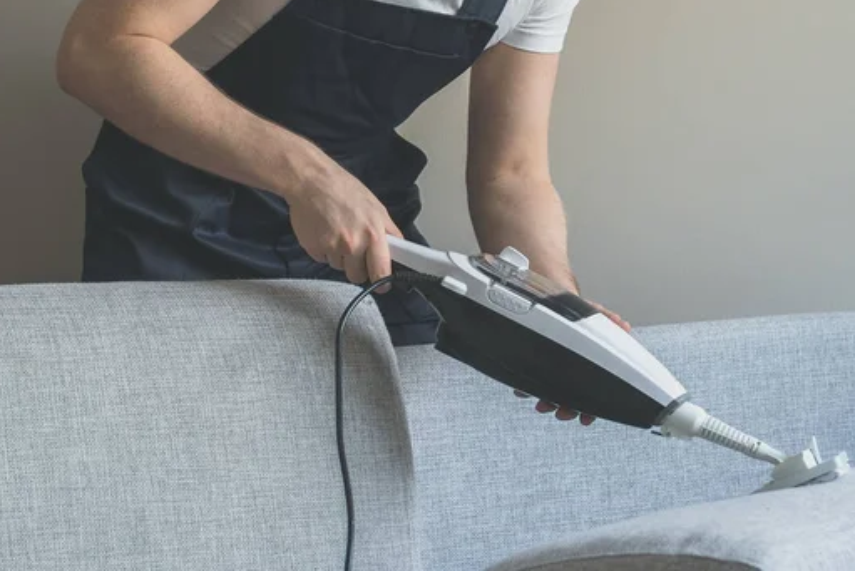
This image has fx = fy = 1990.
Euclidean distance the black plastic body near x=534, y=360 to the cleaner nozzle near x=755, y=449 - 0.21 metres
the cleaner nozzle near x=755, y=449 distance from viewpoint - 1.79 metres
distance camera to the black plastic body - 1.79 metres
